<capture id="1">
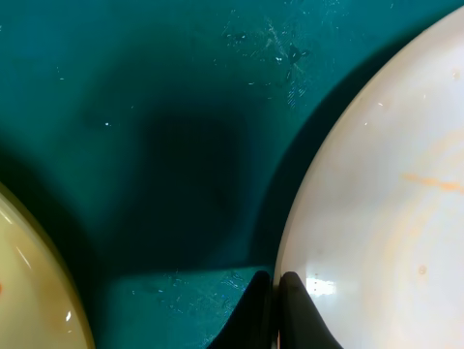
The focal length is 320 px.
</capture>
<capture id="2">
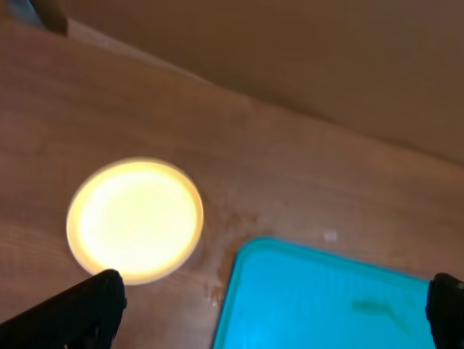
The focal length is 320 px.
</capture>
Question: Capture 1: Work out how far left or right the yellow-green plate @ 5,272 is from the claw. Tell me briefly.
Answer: Approximately 76 mm to the left.

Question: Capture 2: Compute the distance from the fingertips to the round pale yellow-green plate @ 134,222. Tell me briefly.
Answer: My estimate: 434 mm.

